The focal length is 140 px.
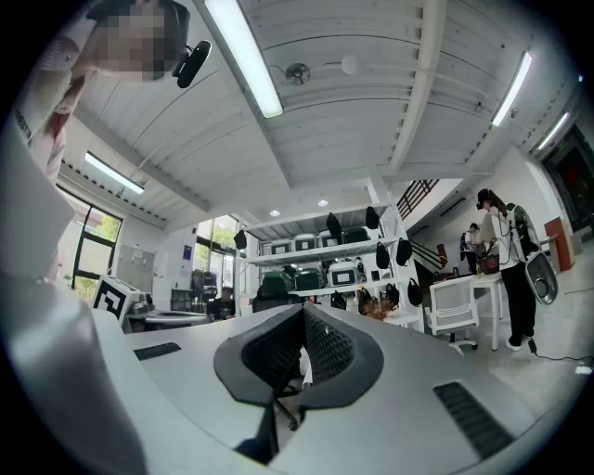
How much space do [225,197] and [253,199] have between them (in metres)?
0.686

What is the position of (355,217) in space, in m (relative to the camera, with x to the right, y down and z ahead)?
(0.710, -0.250, 1.771)

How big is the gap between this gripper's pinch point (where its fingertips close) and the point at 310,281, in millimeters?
1477

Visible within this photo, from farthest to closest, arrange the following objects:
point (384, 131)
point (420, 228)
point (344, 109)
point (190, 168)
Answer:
point (420, 228), point (190, 168), point (384, 131), point (344, 109)

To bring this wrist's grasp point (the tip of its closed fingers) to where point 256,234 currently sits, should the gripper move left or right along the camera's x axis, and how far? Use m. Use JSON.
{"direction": "left", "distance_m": 0.647}

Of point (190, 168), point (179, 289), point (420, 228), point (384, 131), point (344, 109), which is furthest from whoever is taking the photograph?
point (420, 228)

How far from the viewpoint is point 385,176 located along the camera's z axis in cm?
213.3

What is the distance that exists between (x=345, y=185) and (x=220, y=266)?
562.0 centimetres

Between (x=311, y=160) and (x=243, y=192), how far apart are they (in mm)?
1441

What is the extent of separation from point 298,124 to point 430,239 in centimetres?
574.1

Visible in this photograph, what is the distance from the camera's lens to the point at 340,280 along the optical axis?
4.613 ft

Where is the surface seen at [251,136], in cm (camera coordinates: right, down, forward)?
(-66.9, -131.4, 156.3)

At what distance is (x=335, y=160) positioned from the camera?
6.864 feet

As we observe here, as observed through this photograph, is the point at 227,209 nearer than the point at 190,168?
No

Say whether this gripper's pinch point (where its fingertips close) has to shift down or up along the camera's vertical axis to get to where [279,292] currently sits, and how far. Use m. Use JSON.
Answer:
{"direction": "down", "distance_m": 0.500}

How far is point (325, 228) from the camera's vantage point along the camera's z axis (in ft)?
6.581

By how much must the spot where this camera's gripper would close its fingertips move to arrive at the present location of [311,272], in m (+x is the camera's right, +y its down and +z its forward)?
(0.114, 0.350, 1.441)

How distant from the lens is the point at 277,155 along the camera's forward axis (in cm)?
186.3

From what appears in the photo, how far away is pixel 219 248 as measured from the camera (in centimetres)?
542.1

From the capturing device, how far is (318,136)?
5.527 ft

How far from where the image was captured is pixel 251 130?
147.6 cm

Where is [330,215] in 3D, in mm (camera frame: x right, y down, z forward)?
(316, -227, 1502)

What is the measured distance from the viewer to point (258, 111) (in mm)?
1251

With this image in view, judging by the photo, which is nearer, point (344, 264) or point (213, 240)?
point (344, 264)

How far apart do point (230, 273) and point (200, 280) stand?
73.16 inches

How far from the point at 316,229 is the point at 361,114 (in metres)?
1.665

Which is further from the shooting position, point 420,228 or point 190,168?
point 420,228
